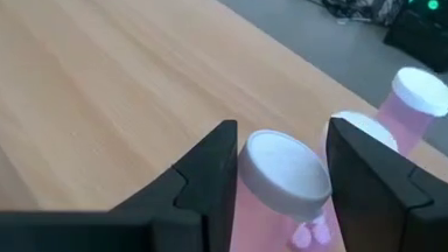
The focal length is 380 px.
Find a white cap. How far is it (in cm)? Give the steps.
Location: (282, 174)
Edge pixels: (241, 150), (327, 200)
Size in pixels = sqrt((327 - 241)^2 + (200 - 150)^2) = 99 px
Actual size: about 2.5 cm
Distance from the camera = focal length * actual size / size in pixels = 380 * 2.5 / 99 = 9.6 cm
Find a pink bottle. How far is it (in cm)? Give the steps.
Location: (418, 103)
Edge pixels: (392, 90), (429, 124)
Size in pixels = sqrt((429 - 392)^2 + (124 - 90)^2) = 50 px
Actual size: about 2.3 cm
Distance from the camera = focal length * actual size / size in pixels = 380 * 2.3 / 50 = 17.5 cm
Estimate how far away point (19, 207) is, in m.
0.299
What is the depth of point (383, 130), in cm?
14.5
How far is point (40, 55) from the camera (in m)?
0.225
